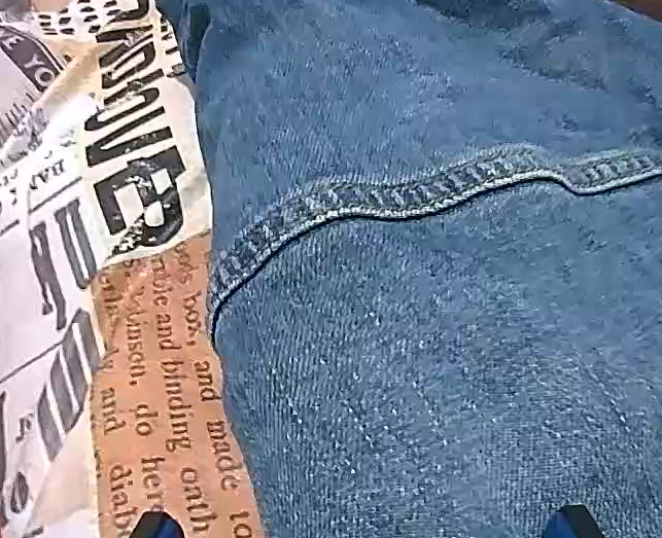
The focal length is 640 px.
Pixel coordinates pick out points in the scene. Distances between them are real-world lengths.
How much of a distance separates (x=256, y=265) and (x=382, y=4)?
11.5 cm

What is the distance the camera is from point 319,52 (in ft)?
0.61

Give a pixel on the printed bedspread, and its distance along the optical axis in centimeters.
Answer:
(159, 439), 17.6 centimeters

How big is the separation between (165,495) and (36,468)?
0.200 ft

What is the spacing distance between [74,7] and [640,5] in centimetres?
186.3

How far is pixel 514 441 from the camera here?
0.12 meters

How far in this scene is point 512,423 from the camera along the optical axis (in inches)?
4.60

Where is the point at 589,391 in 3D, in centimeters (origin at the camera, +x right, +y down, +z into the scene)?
(5.3, 2.4, 12.0)

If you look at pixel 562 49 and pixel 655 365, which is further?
pixel 562 49

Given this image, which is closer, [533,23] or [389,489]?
[389,489]

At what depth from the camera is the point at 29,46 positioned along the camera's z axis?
1.308 ft

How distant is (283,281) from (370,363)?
0.03 meters

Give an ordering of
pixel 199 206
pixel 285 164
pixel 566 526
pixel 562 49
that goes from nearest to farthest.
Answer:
pixel 566 526
pixel 285 164
pixel 562 49
pixel 199 206

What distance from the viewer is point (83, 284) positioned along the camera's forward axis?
250 mm

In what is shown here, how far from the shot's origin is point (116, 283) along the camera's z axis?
0.749ft

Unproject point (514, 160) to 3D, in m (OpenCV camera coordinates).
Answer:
(0.048, -0.029, 0.160)

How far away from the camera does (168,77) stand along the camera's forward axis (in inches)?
12.24

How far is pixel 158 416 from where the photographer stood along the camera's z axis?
0.599 ft
